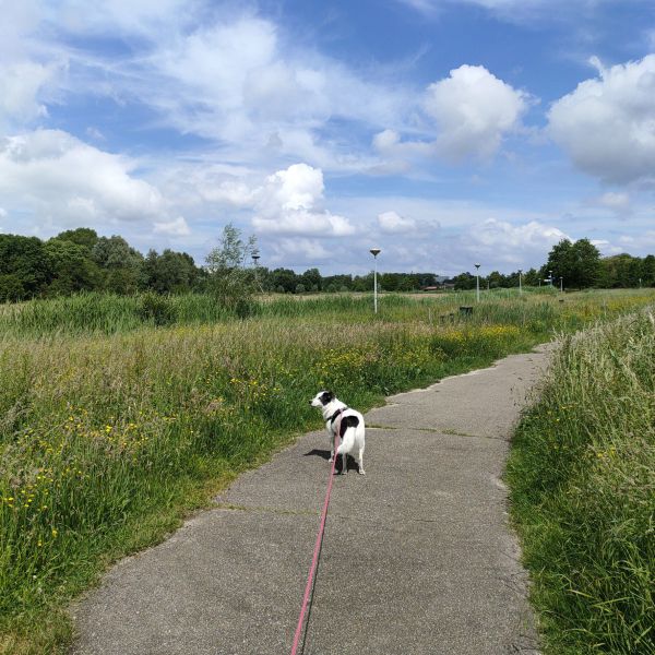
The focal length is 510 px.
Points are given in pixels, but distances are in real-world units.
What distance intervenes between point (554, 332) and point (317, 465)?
4.41 m

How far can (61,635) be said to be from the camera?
277 centimetres

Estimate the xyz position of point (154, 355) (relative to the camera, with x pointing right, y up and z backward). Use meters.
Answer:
(-2.65, -0.43, -7.83)

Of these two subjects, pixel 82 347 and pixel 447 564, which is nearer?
pixel 447 564

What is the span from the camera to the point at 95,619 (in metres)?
2.98

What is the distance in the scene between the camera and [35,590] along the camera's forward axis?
3072mm

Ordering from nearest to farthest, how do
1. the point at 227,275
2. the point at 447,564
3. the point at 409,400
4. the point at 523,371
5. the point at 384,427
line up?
the point at 447,564 → the point at 384,427 → the point at 409,400 → the point at 523,371 → the point at 227,275

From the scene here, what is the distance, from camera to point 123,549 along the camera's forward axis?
146 inches

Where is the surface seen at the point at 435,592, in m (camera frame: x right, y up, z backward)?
(0.68, -1.68, -3.25)

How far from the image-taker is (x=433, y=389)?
1039 cm

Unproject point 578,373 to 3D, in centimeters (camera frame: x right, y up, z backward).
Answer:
(300, -56, -612)

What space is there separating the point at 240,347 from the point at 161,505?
16.2ft

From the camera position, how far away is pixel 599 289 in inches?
3110

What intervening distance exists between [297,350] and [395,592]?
22.7ft

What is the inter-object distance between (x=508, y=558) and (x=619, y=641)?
1180 mm

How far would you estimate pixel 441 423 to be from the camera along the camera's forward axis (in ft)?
25.1

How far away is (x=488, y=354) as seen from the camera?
49.0ft

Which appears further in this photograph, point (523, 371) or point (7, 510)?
point (523, 371)

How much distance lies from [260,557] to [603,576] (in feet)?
7.24

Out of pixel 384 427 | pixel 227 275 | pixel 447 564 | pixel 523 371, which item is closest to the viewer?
pixel 447 564

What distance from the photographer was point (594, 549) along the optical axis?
3162mm

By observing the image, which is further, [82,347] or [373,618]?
[82,347]

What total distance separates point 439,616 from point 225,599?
130cm
